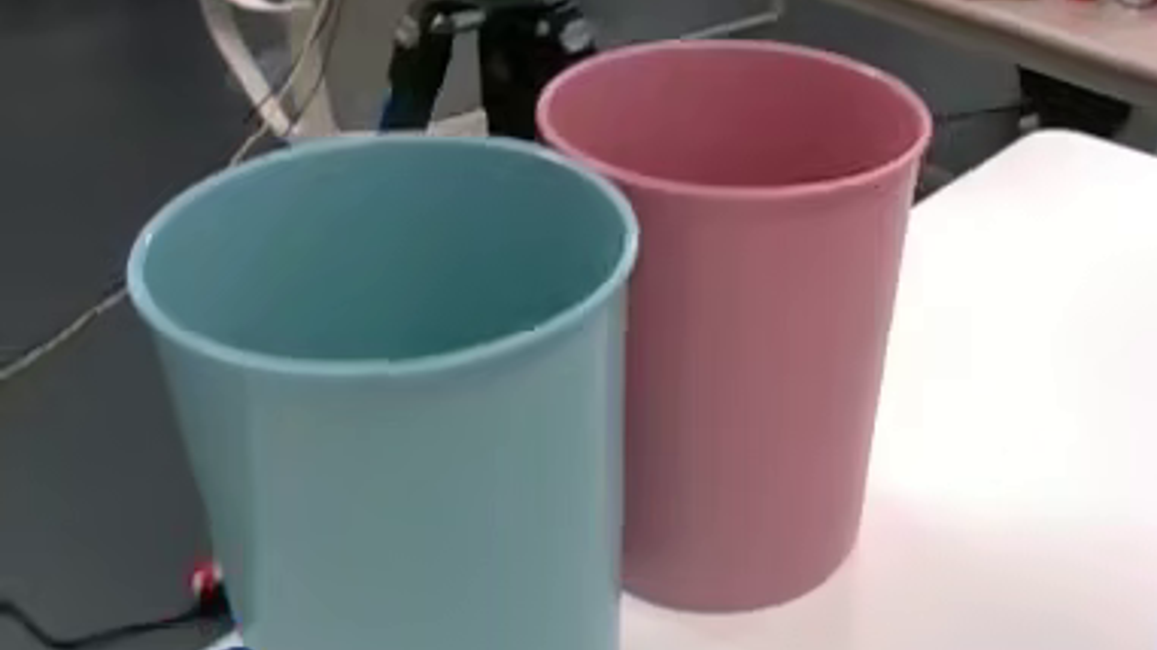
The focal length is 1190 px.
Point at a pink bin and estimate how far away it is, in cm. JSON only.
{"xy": [772, 220], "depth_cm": 43.9}
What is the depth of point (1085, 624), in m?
0.560
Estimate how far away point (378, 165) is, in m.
0.463
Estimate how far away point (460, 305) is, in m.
0.488
